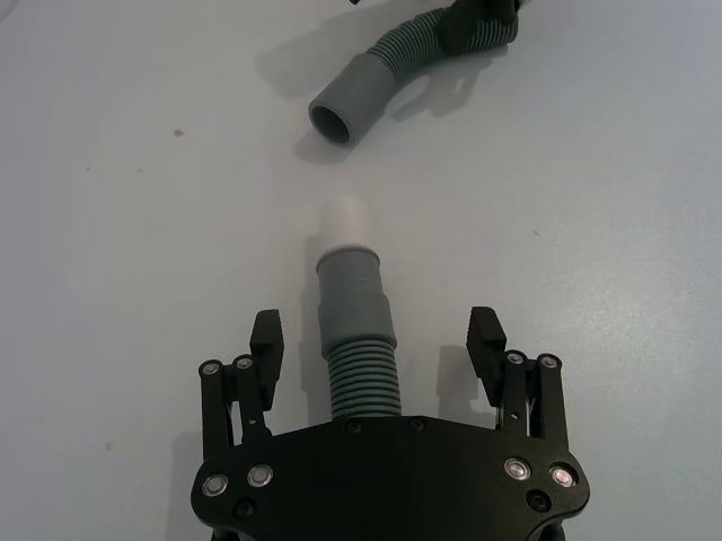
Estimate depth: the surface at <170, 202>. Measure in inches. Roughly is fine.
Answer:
7 in
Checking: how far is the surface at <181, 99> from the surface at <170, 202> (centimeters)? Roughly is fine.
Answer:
8 cm
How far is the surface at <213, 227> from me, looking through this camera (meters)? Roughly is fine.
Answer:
0.18 m
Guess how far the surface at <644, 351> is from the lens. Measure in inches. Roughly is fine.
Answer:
6 in
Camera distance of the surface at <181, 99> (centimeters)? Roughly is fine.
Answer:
23 cm
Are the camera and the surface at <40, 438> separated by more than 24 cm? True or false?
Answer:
False
